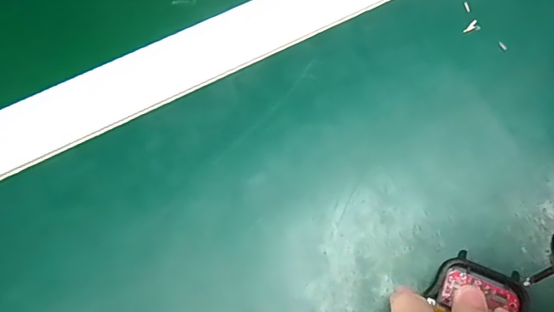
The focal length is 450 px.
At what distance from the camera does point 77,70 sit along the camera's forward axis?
39.16 inches

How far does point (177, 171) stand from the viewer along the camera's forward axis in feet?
0.781

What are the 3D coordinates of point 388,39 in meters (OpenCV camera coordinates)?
(0.062, -0.065, 0.246)

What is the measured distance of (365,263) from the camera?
20.2cm

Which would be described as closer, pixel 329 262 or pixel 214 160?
pixel 329 262

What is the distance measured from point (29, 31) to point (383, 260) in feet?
2.961

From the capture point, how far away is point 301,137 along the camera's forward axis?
23.2cm

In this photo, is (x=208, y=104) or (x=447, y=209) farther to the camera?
(x=208, y=104)

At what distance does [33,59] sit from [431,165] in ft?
2.978

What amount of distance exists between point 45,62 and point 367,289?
3.033 feet

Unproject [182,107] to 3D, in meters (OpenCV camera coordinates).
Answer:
(-0.050, -0.026, 0.251)

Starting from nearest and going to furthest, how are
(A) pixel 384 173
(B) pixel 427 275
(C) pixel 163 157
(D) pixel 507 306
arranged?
(D) pixel 507 306 < (B) pixel 427 275 < (A) pixel 384 173 < (C) pixel 163 157

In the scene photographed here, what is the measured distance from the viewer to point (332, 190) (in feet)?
0.719

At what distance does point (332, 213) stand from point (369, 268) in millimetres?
31

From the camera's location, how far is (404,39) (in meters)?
0.242

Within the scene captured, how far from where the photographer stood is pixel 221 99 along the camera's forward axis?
24.8 centimetres

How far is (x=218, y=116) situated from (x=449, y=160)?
12.2 cm

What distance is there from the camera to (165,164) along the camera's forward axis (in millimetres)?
240

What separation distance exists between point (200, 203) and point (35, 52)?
0.835 metres

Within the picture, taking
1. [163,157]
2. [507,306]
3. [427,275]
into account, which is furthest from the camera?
[163,157]

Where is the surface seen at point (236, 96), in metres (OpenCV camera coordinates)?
(-0.021, -0.032, 0.247)

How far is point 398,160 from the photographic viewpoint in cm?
21.8
